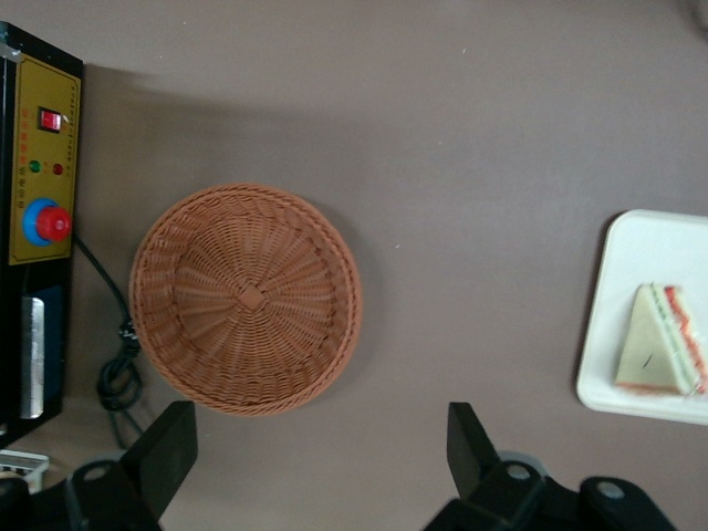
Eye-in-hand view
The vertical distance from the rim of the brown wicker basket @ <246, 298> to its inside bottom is 4.4 cm.
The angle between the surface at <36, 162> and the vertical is 3 deg.
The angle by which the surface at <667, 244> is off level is 1 deg.
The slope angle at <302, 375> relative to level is 56 deg.
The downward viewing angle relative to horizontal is 82 deg.
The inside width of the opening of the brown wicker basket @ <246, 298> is 27.3 cm.
